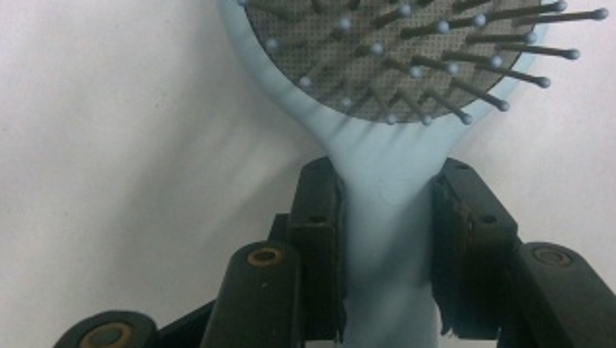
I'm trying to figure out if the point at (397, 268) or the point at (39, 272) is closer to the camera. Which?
the point at (397, 268)

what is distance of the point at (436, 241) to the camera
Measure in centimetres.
8.3 centimetres

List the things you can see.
A hairbrush and my gripper's fingers

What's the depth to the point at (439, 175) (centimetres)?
8.6 centimetres

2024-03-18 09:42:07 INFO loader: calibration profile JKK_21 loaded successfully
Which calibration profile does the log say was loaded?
The log says calibration profile JKK_21 was loaded.

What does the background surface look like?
A plain white or pale grey surface

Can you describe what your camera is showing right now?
My two dark gripper fingers are closed around the handle of a light blue hairbrush. Its grey pad and thin bristles with rounded tips are at the top of the view, partly cut off. Behind it is a plain pale surface with soft shadows.

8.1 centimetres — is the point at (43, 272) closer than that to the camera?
no

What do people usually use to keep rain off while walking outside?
An umbrella or a raincoat

